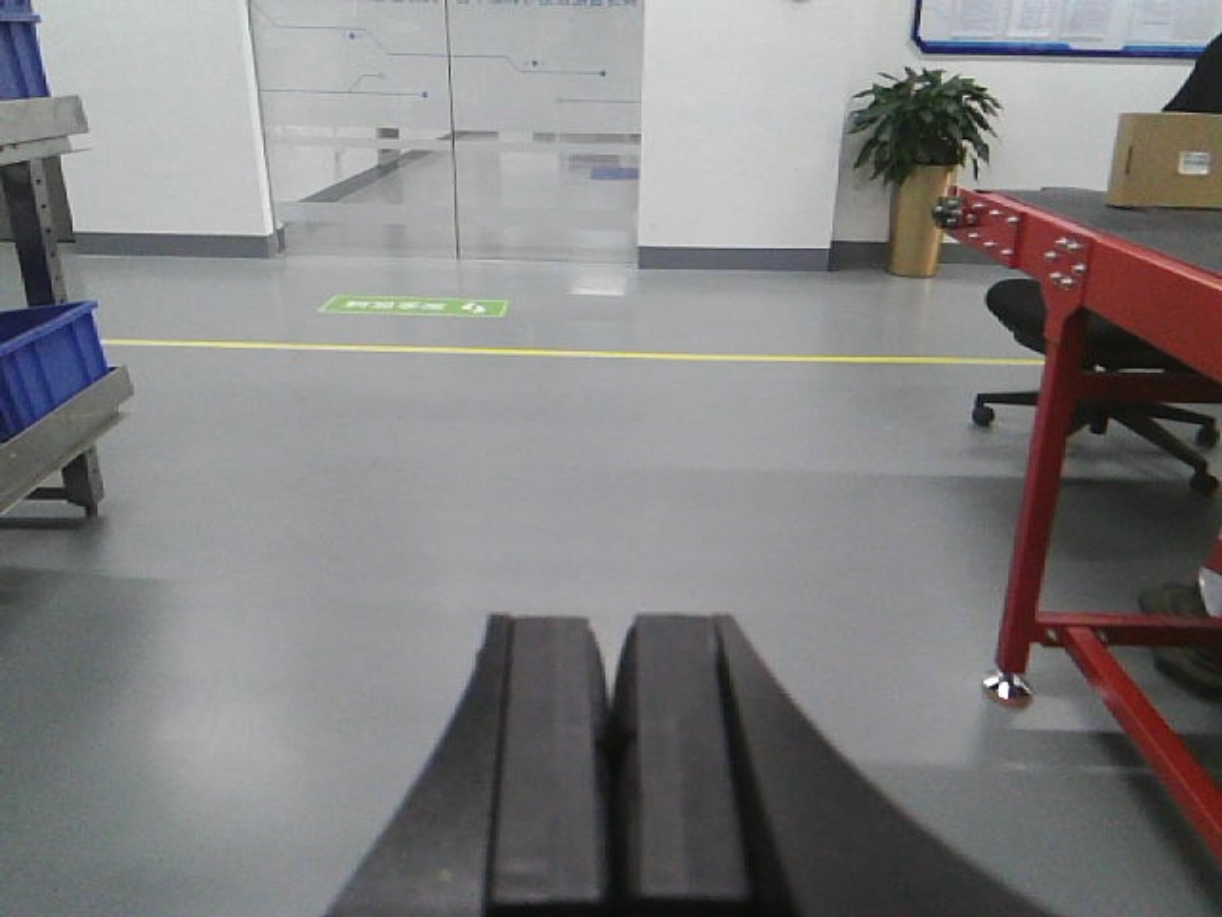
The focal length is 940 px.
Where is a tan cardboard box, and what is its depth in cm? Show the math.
Pixel: (1165, 157)
Edges: (1163, 206), (1166, 113)
Size in pixels = sqrt((1166 - 1163)**2 + (206 - 113)**2) = 93 px
Actual size ~ 15.2 cm
Depth = focal length * actual size / size in pixels = 940 * 15.2 / 93 = 153.6 cm
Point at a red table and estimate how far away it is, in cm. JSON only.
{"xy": [1070, 251], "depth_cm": 141.1}
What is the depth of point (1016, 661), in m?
1.592
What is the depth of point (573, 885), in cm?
7.6
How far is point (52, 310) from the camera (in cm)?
191.6
